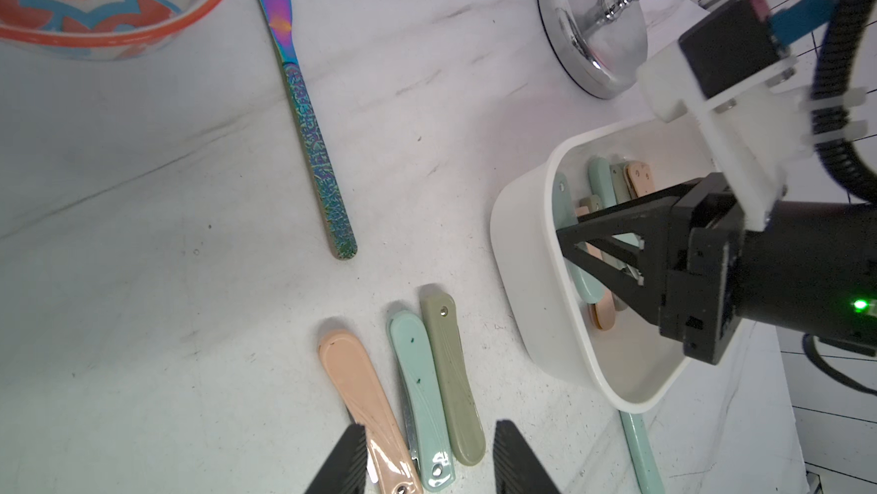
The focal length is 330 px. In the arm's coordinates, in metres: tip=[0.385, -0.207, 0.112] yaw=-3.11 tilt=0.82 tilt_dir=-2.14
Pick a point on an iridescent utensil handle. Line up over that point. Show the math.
Iridescent utensil handle: at (313, 144)
Where the gripper would land: (418, 436)
Error right in the image: about -0.014 m
Error up in the image: about 0.117 m
Image right, in the arm's axes = (cos(yaw), sin(yaw)) = (cos(-3.11), sin(-3.11)) = (-1.000, -0.032)
Image up, in the arm's axes = (-sin(yaw), cos(yaw)) = (0.032, -1.000)
Move = error right * image right + error up * image up = -0.014 * (-1.000, -0.032) + 0.117 * (0.032, -1.000) = (0.018, -0.117) m
Goal = tip + move = (0.385, -0.207) + (0.018, -0.117) = (0.403, -0.324) m
Distance to move = sqrt(0.018^2 + (-0.117)^2) = 0.118 m
Lined up to begin with (within 0.02 m)? 0.118 >= 0.02, so no
